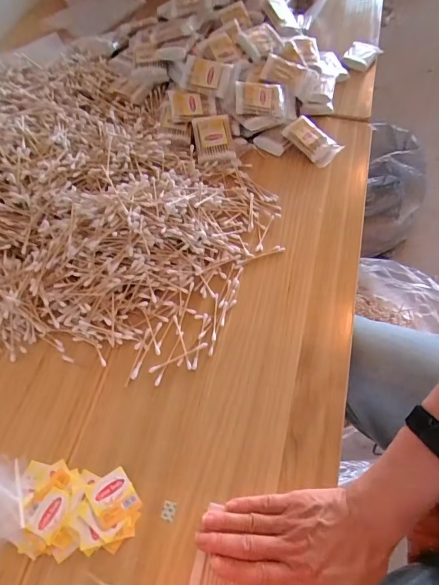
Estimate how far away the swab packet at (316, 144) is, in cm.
65.7
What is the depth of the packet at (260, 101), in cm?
65.2
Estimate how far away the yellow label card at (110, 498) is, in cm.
39.2
